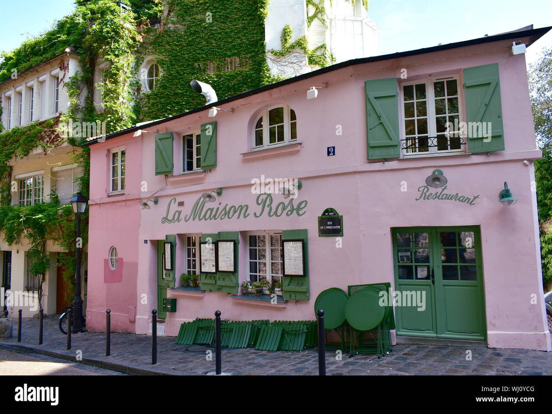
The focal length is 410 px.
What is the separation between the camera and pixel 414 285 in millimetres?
7470

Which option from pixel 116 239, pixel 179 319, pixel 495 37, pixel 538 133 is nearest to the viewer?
pixel 495 37

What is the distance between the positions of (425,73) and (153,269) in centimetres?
836

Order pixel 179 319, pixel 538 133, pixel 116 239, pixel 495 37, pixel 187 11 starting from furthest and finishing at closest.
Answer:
pixel 538 133 → pixel 187 11 → pixel 116 239 → pixel 179 319 → pixel 495 37

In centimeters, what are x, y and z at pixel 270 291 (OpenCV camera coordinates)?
(-11, 183, 880)

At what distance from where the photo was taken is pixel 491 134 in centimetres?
697

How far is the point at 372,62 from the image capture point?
7.55 metres

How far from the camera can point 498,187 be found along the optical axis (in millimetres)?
6936

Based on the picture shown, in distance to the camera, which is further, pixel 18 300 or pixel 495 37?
pixel 18 300

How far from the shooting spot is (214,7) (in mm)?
14859

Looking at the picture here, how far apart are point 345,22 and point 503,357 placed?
41.9 feet

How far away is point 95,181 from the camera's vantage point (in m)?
13.1

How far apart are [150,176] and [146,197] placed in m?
0.61

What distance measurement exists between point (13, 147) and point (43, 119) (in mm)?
2381

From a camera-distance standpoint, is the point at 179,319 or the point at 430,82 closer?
the point at 430,82

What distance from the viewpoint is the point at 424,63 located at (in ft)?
24.2

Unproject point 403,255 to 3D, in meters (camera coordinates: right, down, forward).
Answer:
(2.39, 0.91, 7.61)

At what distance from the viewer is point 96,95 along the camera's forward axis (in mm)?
15108

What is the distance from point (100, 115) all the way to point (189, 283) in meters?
7.89

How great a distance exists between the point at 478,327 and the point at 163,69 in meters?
13.2

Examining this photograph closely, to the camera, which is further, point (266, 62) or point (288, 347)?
point (266, 62)

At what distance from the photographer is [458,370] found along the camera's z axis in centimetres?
579

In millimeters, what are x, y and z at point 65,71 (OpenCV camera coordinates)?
(-7902, -5095, 15244)
